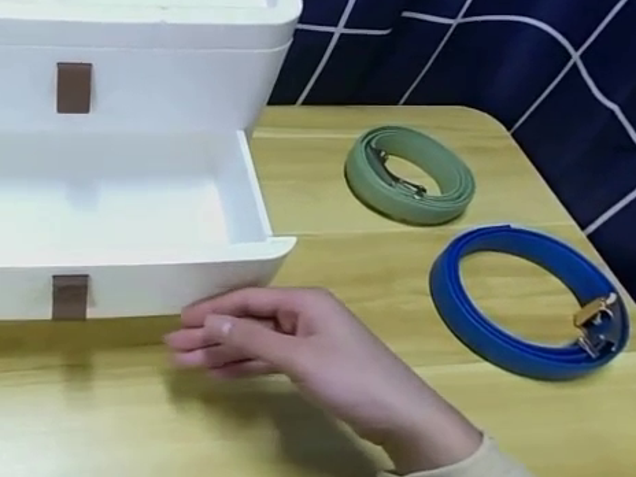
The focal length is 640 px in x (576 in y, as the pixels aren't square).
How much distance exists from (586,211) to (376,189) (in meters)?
0.216

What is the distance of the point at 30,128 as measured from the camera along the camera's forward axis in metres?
0.372

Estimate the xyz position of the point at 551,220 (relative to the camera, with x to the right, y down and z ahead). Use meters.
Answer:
(0.222, -0.023, 0.711)

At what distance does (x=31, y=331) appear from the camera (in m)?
0.450

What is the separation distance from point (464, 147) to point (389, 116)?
87mm

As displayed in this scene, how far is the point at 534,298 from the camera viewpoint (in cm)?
64.3

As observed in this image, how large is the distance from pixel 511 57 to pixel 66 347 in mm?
556

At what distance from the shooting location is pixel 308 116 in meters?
0.707

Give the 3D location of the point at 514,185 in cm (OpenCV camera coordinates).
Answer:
(19.8, -6.5, 74.0)

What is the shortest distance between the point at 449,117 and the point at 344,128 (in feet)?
0.456

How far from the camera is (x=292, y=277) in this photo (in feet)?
1.927

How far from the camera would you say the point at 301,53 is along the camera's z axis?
2.109 feet

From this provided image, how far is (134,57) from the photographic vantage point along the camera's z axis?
351 millimetres

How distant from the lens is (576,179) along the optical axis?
0.713m

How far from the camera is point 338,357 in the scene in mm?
362

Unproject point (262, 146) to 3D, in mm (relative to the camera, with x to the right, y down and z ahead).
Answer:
(-55, -104, 660)
